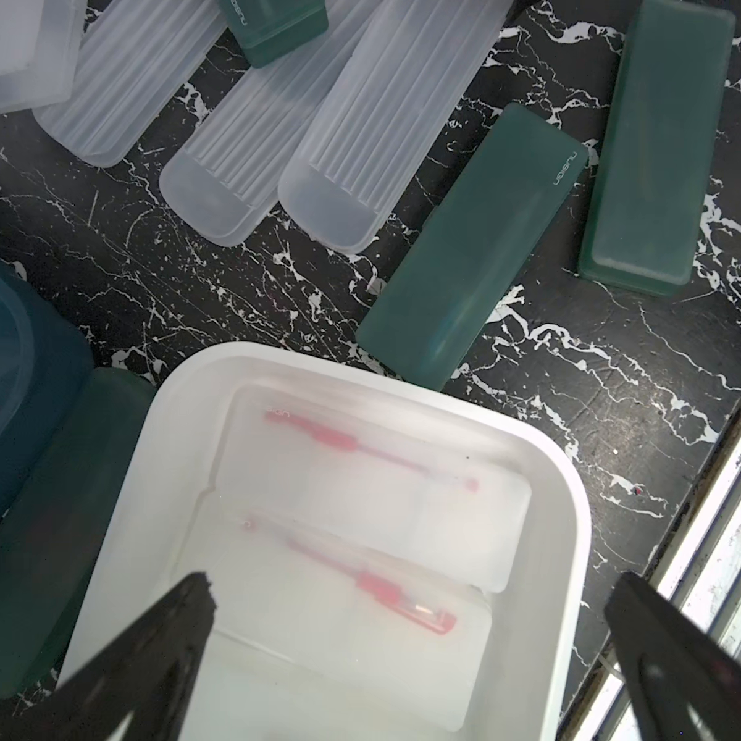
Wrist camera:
| nearest fingertip candidate the green case at [425, 320] vs the white storage box at [260, 698] | the green case |
